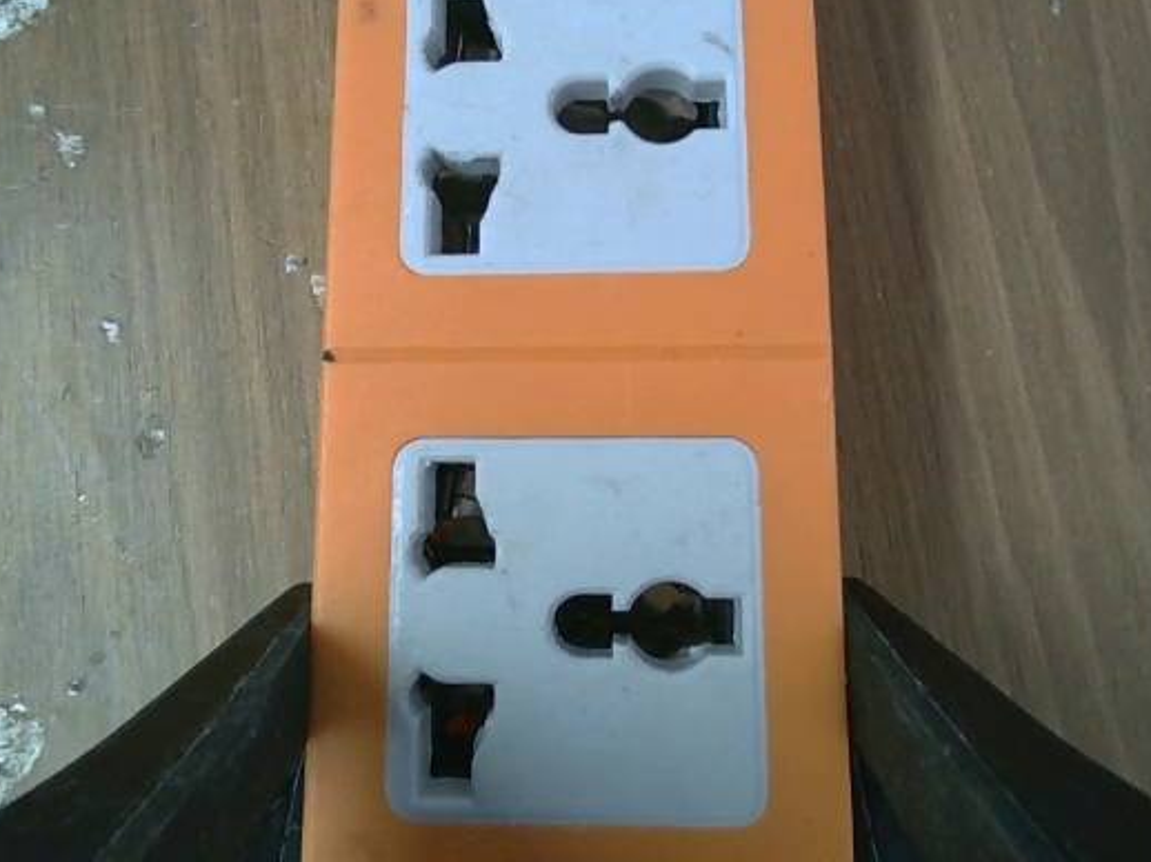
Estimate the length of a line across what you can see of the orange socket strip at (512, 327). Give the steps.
True span ≈ 4.8 cm
Edge pixels: (325, 327), (827, 327)
Span in the image = 827 - 325 = 502 px
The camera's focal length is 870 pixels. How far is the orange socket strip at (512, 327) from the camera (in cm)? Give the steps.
Depth = focal length * true span / span in the image = 870 * 4.8 / 502 = 8.3 cm
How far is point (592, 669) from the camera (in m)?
0.077
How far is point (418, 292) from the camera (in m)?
0.085
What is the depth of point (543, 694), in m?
0.077
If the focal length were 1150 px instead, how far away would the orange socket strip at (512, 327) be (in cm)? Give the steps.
Depth = focal length * true span / span in the image = 1150 * 4.8 / 502 = 11.0 cm
